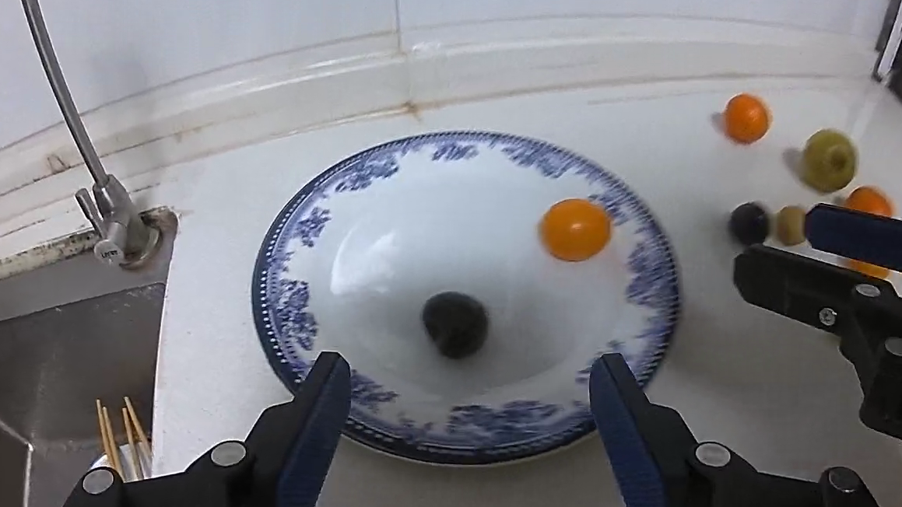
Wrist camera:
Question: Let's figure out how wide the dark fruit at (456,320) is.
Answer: 2.6 cm

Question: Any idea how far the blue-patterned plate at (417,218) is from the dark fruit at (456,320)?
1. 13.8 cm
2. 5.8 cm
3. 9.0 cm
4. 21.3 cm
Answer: 3

